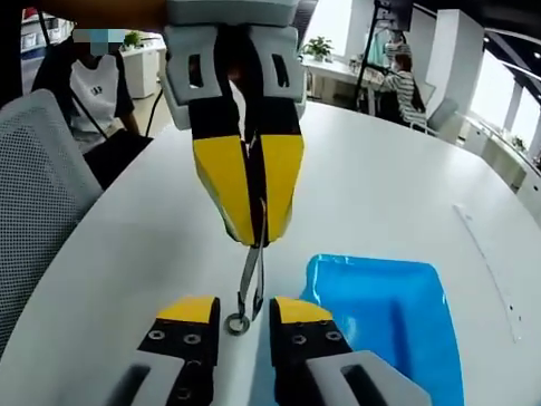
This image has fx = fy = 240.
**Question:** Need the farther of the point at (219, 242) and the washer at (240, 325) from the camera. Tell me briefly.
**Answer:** My answer is the point at (219, 242).

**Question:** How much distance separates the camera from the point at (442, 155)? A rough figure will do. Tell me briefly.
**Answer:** Depth: 57 centimetres.

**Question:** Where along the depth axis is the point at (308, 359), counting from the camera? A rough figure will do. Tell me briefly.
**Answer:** Depth: 6 centimetres.

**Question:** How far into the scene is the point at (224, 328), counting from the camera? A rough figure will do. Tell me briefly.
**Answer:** Looks like 16 centimetres.

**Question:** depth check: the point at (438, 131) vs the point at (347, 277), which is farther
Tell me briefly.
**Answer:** It's the point at (438, 131).

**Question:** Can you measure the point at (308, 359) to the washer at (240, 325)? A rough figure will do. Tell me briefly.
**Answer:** Estimated: 11 centimetres.

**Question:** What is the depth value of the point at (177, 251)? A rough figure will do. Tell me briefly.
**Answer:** Looks like 21 centimetres.

